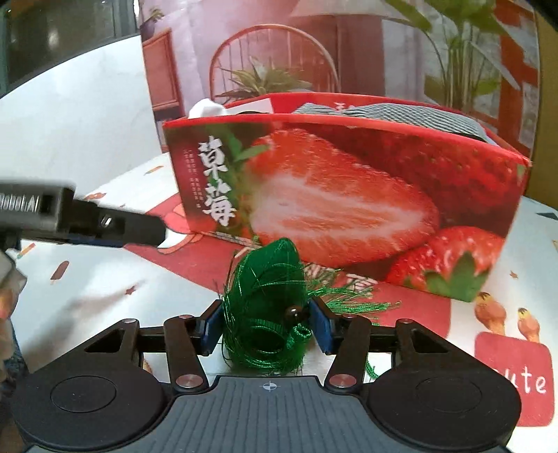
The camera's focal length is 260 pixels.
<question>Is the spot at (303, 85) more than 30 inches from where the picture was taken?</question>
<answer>No.</answer>
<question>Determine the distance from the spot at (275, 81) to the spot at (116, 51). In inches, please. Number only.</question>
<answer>34.2</answer>
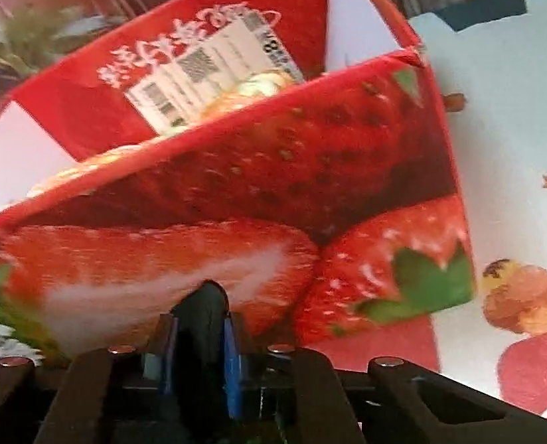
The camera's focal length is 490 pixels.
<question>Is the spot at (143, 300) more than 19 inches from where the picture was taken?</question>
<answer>No.</answer>
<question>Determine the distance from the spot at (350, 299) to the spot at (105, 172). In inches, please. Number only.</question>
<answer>4.6</answer>
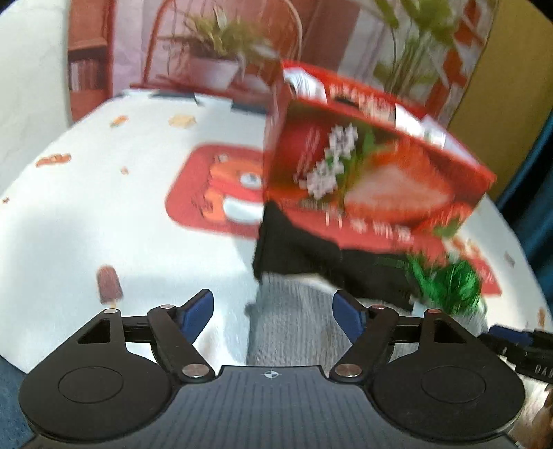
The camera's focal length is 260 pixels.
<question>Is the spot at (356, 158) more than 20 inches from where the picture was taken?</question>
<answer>No.</answer>
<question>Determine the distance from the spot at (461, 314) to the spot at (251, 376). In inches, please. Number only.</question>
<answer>10.2</answer>
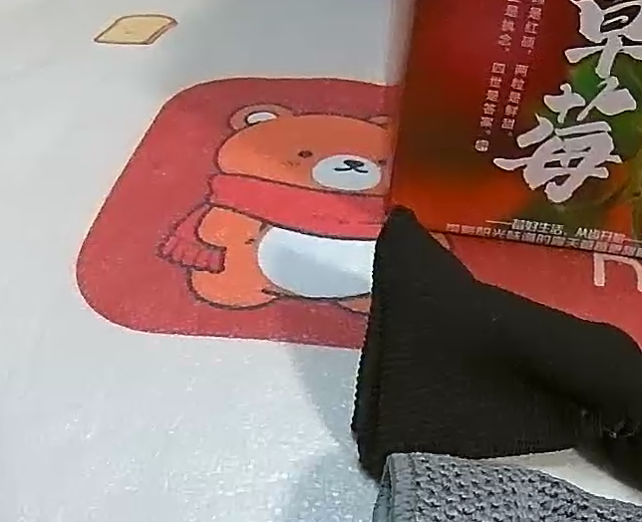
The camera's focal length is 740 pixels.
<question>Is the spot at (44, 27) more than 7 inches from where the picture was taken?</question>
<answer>Yes.</answer>
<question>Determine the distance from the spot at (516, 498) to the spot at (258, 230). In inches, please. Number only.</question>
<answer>5.7</answer>
